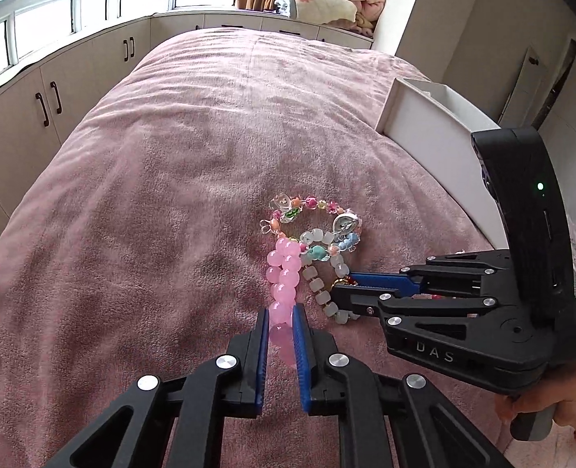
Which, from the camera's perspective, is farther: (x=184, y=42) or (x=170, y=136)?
(x=184, y=42)

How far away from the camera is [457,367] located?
0.08 metres

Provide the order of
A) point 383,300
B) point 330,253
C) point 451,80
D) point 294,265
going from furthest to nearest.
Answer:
point 451,80
point 330,253
point 294,265
point 383,300

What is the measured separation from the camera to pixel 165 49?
1.420 ft

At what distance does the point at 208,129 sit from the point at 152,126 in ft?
0.21

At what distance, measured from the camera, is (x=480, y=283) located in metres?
0.12

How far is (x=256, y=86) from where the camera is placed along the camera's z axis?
0.33 m

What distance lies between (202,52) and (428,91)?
432 mm

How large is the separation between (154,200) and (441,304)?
0.671ft

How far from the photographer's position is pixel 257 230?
18.7 centimetres

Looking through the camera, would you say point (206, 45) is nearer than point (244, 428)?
No

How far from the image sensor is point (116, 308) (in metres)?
0.12

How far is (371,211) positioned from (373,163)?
0.257 feet

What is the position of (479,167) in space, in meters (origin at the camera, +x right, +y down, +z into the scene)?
(0.234, -0.084, 0.235)

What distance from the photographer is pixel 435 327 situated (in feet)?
0.32

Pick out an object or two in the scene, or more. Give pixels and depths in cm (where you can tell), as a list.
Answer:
- white box (417, 110): 27.9 cm
- pink bead bracelet (285, 273)
- pink blanket (175, 196): 18.6 cm

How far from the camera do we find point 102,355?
0.350ft

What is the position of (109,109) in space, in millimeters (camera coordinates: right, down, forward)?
(-236, -175, 247)
